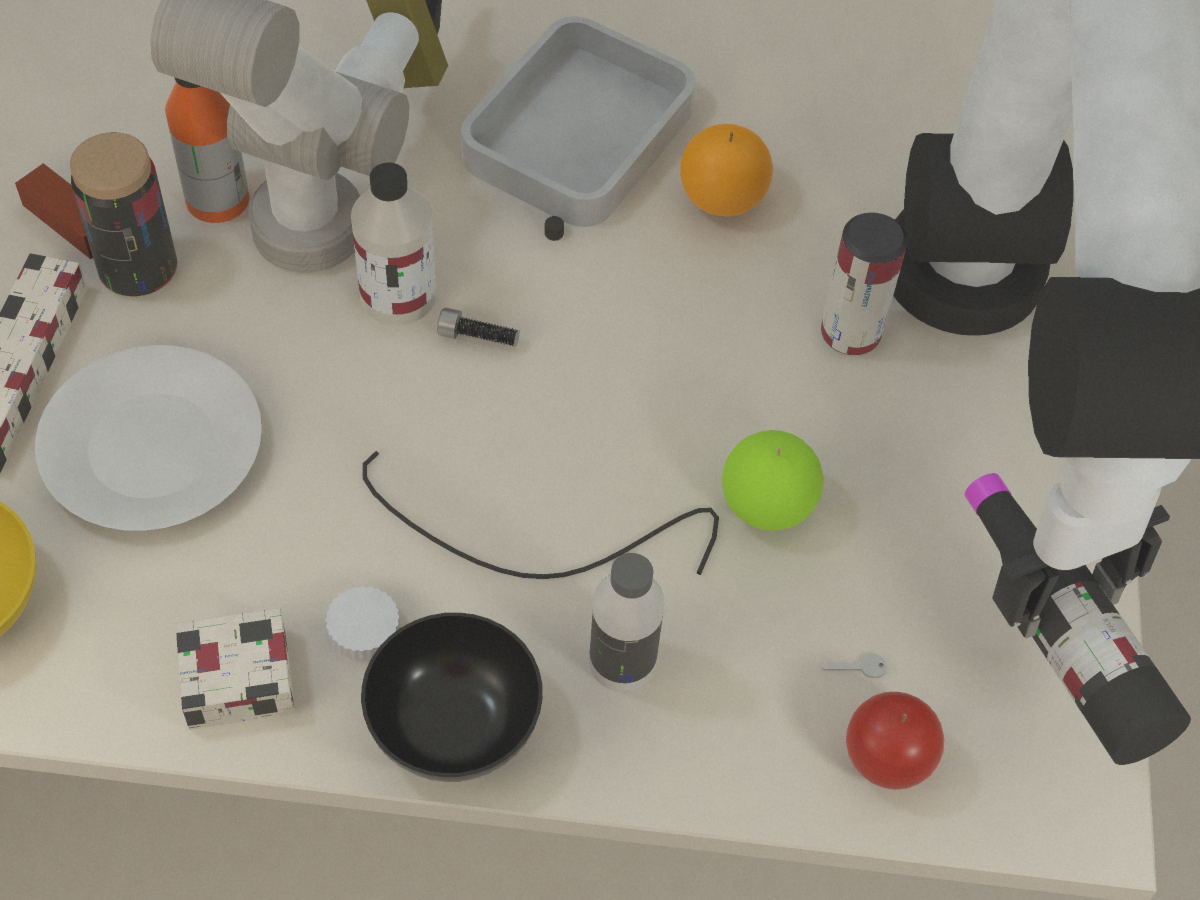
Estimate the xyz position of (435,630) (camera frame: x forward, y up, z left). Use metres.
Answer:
(1.396, -0.136, 0.124)

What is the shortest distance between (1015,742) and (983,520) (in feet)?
0.577

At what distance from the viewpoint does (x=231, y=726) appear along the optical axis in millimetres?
1387

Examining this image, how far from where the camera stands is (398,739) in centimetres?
137.3

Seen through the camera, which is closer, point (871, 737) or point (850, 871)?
point (871, 737)

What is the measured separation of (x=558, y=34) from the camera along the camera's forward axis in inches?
69.19

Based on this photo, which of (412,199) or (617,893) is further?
(617,893)

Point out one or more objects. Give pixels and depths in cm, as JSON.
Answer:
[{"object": "key", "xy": [865, 665], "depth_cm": 143.2}]

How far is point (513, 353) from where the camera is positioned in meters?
1.586

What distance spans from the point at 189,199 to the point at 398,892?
89.6 centimetres

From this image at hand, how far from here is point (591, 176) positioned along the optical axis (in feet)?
5.562

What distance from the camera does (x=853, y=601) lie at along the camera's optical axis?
1.466m

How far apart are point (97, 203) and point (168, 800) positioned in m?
0.928

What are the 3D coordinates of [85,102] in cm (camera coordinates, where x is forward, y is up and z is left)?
(172.5, 32.4, 48.0)

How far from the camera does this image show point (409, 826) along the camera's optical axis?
2.180m

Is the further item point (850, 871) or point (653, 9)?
point (850, 871)

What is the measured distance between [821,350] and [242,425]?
19.54 inches

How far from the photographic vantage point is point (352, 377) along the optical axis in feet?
5.137
